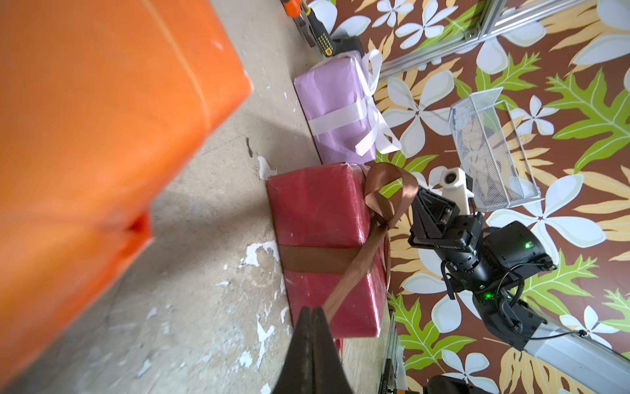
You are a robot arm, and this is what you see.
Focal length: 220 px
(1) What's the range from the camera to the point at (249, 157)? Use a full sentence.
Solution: Seen from the camera, the point at (249, 157) lies at a depth of 7.3 in.
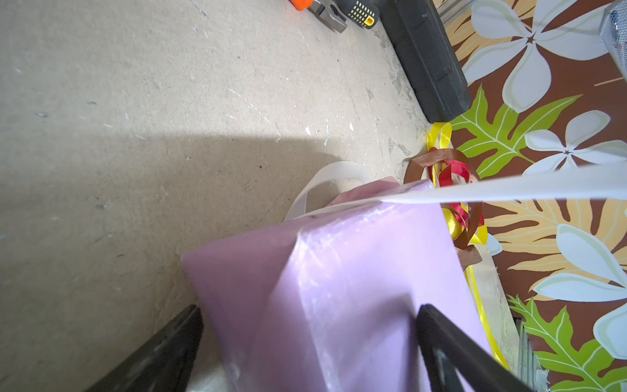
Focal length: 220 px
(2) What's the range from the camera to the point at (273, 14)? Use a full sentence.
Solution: Seen from the camera, the point at (273, 14) lies at a depth of 8.1 in.
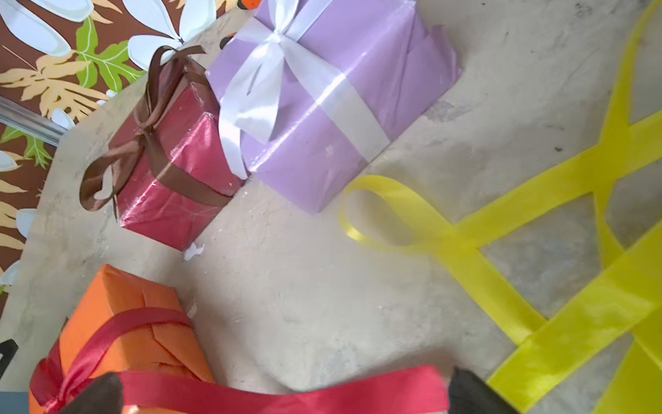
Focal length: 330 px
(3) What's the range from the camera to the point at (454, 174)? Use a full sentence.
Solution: Seen from the camera, the point at (454, 174) lies at a depth of 8.9 in.
